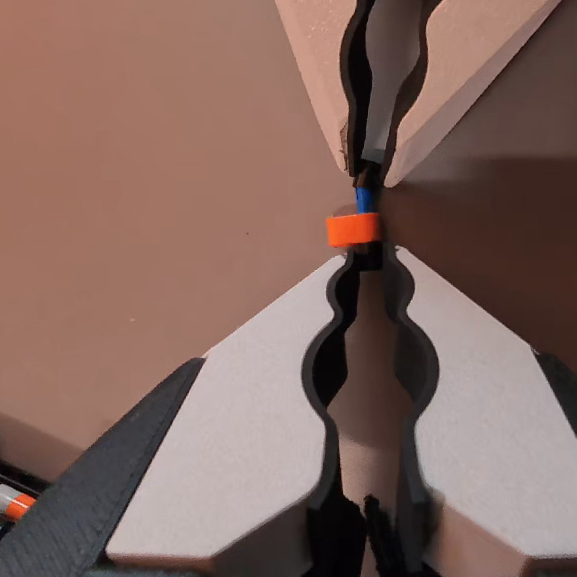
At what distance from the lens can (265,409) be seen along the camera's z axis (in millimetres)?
85

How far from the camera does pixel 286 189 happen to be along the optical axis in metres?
0.16

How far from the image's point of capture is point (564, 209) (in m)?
0.13

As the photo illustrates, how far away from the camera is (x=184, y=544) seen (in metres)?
0.07

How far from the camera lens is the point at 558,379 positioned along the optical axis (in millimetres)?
82

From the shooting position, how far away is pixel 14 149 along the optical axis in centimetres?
19.3

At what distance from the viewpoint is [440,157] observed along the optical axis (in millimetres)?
145

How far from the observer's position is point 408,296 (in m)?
0.11
